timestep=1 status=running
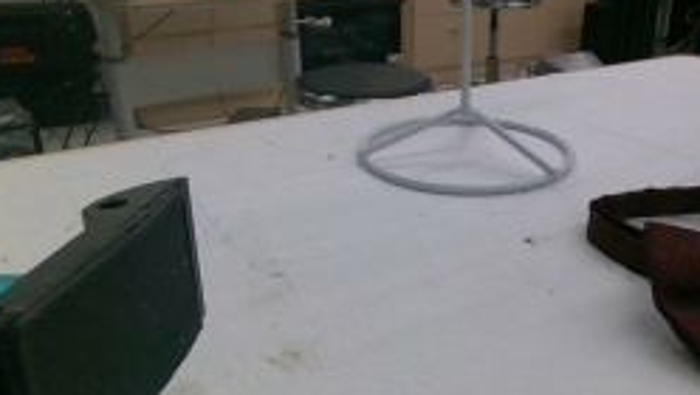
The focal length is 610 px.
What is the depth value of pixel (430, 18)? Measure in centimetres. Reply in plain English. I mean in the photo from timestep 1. The z-distance from the camera to pixel (430, 18) is 297.6 centimeters.
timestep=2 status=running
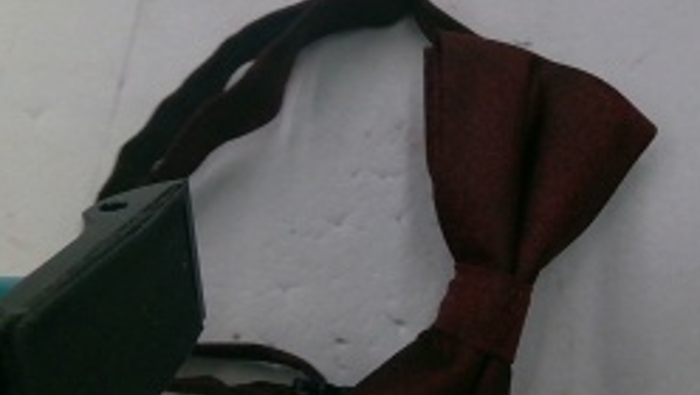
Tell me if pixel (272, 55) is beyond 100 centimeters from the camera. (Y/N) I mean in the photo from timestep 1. Y.
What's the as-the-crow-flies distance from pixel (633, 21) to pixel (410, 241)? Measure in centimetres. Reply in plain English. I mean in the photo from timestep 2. In the real scene, pixel (633, 21) and pixel (410, 241) are separated by 8.3 centimeters, point to point.
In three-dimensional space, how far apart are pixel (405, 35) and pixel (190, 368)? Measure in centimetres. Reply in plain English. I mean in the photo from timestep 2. Pixel (405, 35) and pixel (190, 368) are 10.0 centimeters apart.
